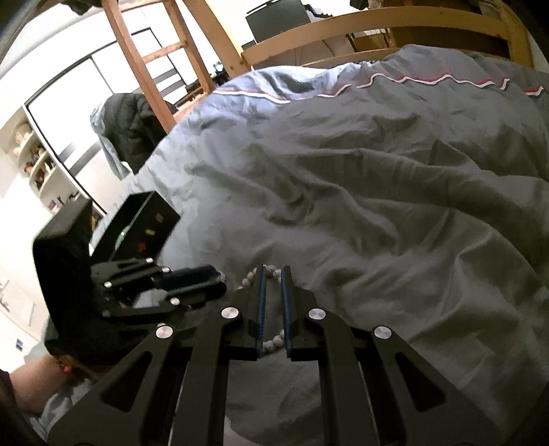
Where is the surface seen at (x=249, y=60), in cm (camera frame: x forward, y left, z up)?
(63.8, 9.8, 61.6)

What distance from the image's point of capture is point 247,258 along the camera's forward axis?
19.6 cm

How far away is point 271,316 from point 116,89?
2624mm

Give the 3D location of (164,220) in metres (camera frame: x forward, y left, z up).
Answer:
(0.305, 0.175, 0.001)

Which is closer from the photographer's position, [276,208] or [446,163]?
[446,163]

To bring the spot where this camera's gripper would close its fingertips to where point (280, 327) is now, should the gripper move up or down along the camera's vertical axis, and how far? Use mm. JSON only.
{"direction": "down", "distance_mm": 41}

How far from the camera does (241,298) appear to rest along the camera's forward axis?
88 mm

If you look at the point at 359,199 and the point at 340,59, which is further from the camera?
the point at 340,59

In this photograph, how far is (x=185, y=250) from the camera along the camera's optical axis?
253 mm

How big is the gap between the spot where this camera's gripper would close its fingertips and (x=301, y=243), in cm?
5.9

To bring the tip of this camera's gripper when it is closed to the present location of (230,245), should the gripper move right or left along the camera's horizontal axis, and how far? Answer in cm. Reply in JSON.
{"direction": "left", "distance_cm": 4.8}

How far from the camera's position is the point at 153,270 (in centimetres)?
17.8

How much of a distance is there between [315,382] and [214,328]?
8.7 centimetres

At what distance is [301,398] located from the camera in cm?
9.6

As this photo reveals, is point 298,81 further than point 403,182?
Yes

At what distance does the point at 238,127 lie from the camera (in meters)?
0.410

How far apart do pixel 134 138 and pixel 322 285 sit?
150.8 cm

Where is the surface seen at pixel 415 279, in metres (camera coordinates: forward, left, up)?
(0.113, -0.092, -0.038)

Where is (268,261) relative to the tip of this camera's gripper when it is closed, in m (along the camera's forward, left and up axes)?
(0.055, 0.007, 0.001)

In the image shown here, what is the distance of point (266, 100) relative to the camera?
43.1cm

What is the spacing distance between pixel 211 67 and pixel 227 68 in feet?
5.581

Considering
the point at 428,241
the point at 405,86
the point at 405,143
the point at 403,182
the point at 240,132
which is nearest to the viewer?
the point at 428,241

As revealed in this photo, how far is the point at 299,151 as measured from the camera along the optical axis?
22.4 cm

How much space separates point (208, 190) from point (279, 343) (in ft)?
0.810

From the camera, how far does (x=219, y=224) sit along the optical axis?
249mm

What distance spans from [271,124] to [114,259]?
0.350 meters

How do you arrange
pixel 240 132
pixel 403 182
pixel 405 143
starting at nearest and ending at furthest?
pixel 403 182 < pixel 405 143 < pixel 240 132
